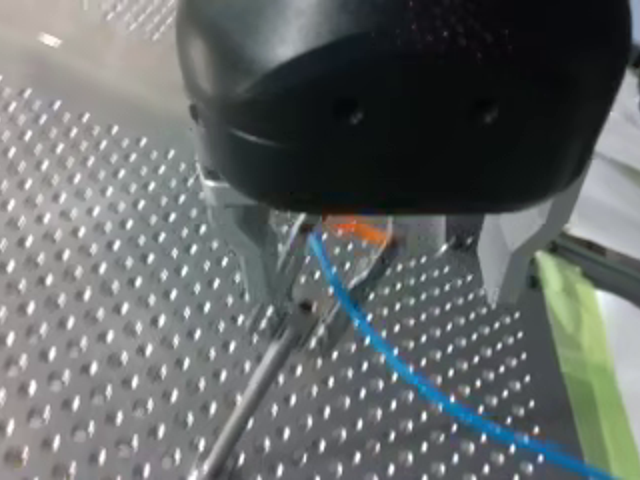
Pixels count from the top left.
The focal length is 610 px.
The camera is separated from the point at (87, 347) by 30.2 centimeters.
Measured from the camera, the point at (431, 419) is 35.2 centimeters away.
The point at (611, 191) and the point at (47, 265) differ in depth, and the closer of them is the point at (47, 265).
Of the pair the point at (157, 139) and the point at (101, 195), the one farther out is the point at (157, 139).
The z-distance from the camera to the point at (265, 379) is 23.0 centimeters.
